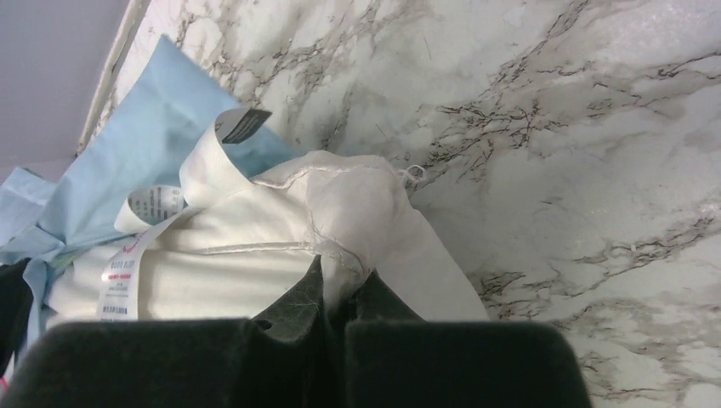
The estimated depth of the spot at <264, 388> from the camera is 4.0 centimeters.
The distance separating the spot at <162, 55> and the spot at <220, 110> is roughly 4.9 centimeters.
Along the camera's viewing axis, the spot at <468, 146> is 30.1 centimeters out.
